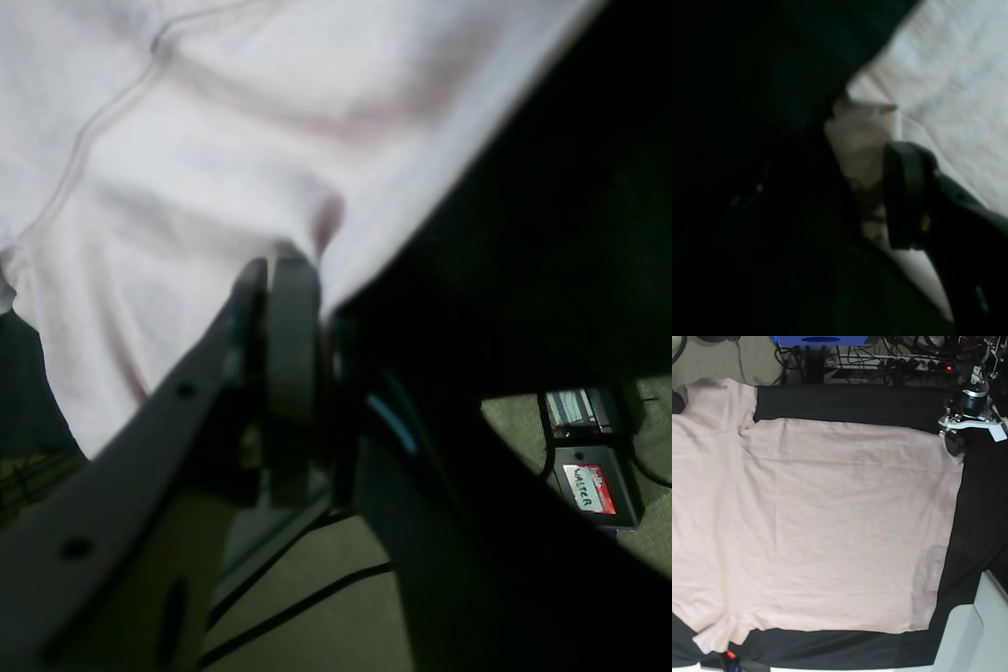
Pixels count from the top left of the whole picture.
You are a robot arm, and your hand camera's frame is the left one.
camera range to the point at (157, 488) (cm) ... 6
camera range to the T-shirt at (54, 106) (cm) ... 16
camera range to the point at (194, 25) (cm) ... 12
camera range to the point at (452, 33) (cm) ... 9
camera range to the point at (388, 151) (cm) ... 10
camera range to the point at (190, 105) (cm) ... 12
